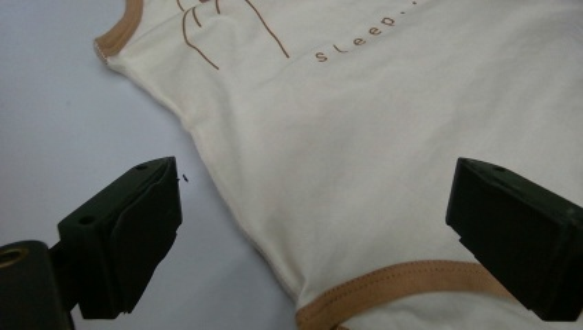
point [139, 91] camera range = 17.0 centimeters
point [348, 15] camera range = 19.7 centimeters
point [158, 101] camera range = 16.6 centimeters
point [458, 39] camera range = 18.8 centimeters
point [173, 281] camera range = 12.2 centimeters
